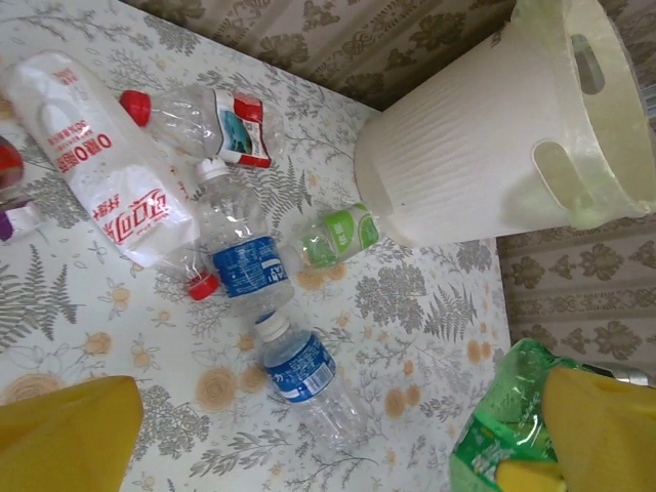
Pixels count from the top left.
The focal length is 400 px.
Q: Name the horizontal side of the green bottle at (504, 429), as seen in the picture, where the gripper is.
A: left
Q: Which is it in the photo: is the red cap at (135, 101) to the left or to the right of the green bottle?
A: left
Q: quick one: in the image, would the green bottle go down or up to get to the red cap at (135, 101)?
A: up
